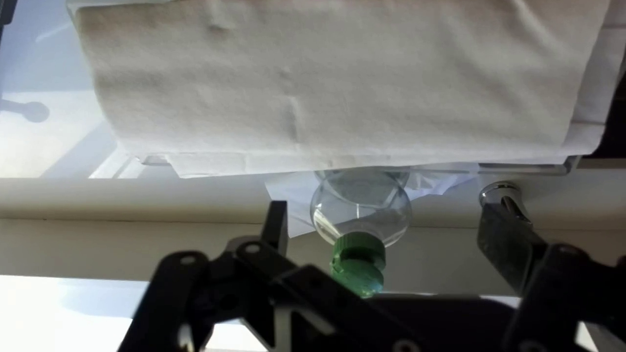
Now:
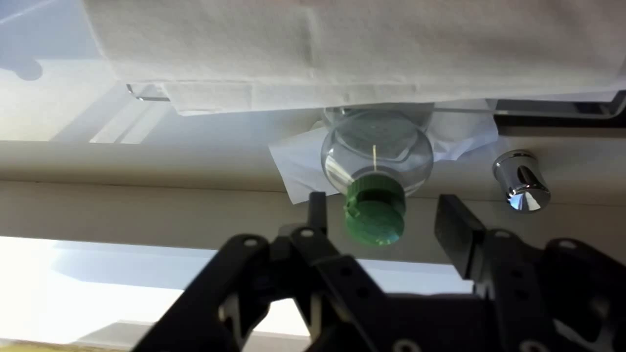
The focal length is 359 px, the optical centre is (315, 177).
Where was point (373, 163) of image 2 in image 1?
[357, 217]
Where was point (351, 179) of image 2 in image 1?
[337, 233]
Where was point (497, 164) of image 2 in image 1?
[483, 194]
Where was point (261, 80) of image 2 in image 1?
[253, 152]
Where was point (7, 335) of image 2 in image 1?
out of view
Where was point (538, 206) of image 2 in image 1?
hidden
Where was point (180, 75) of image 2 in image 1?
[182, 148]
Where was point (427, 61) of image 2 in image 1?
[397, 137]
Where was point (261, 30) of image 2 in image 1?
[252, 113]
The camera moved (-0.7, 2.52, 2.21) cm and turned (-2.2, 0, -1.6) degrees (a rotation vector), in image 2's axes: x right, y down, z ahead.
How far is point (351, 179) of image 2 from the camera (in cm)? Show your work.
Match in image 1: (337, 233)
Lens distortion: small
With the camera's turn undone = (337, 233) rotated by (2.2, 0, 1.6) degrees = (336, 220)
Shift in y = 220 - 179 = 41 px
Pixels from centre = 220 - 177 = 43 px
Depth = (focal length · move down - pixels from centre · move ahead) / shift = (359 · 2.52 - 43 · 2.21) / 41 = (904.68 - 95.03) / 41 = 809.65 / 41 = 19.7 cm
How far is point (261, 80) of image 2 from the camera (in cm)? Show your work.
Match in image 1: (253, 152)
Lens distortion: small
With the camera's turn undone = (253, 152) rotated by (2.2, 0, 1.6) degrees = (254, 136)
Shift in y = 136 - 80 = 56 px
Pixels from centre = 136 - 177 = -41 px
Depth = (focal length · move down - pixels from centre · move ahead) / shift = (359 · 2.52 - (-41) · 2.21) / 56 = (904.68 - (-90.61)) / 56 = 995.29 / 56 = 17.8 cm
